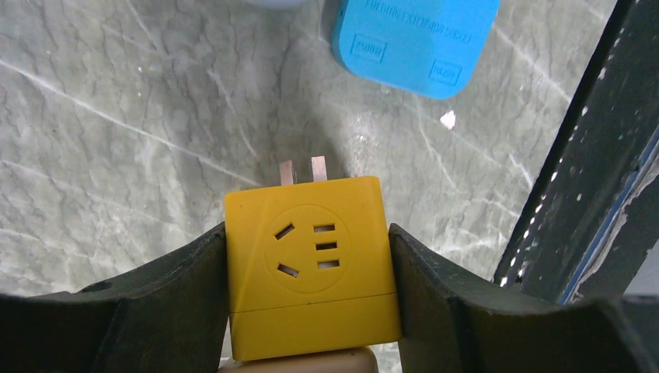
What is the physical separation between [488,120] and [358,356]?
142 mm

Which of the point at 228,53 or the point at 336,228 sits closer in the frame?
the point at 336,228

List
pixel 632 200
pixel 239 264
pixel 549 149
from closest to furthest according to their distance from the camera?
pixel 239 264 < pixel 549 149 < pixel 632 200

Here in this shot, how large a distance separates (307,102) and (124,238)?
11.5cm

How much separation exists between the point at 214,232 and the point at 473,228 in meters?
0.162

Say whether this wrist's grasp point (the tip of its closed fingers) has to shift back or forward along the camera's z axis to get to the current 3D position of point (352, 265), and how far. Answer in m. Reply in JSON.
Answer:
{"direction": "back", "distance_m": 0.035}

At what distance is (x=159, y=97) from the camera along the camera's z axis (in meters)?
0.146

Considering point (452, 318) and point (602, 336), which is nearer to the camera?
point (602, 336)

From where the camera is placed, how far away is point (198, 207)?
17.1cm

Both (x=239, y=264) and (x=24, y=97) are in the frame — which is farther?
(x=24, y=97)

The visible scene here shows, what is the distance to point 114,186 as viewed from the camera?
15.8cm

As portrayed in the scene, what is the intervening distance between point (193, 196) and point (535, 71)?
0.189 meters

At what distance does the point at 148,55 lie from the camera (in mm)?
139

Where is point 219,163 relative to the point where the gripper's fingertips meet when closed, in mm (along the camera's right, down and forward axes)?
(-47, -30, 14)

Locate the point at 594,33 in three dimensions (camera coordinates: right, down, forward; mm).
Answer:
(140, -82, 174)

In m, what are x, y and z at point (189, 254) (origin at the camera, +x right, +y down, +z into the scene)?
(-0.042, 0.020, 0.101)

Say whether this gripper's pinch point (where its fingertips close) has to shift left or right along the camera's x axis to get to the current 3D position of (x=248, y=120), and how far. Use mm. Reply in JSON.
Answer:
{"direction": "left", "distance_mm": 32}

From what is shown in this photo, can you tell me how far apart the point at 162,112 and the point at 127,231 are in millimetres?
65

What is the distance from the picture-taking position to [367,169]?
0.593 feet

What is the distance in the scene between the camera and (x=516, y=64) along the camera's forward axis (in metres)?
0.173

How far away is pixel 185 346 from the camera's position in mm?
90

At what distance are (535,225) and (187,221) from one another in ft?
0.708

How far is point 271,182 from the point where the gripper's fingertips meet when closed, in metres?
0.039

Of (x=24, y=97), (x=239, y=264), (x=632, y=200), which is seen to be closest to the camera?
(x=239, y=264)

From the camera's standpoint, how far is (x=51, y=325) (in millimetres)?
48

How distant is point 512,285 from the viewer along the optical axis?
0.241m

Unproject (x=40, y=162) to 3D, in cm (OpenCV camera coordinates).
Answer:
(-12.8, -1.2, 14.7)
